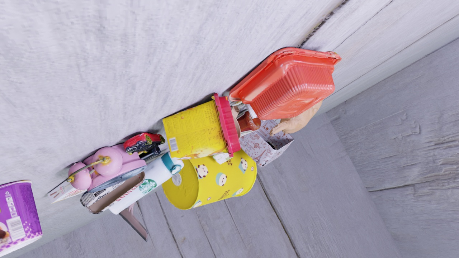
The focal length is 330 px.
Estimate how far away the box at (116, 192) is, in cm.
81.7
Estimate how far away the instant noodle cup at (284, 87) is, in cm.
61.2
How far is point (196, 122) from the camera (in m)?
0.555
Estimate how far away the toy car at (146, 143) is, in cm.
63.1
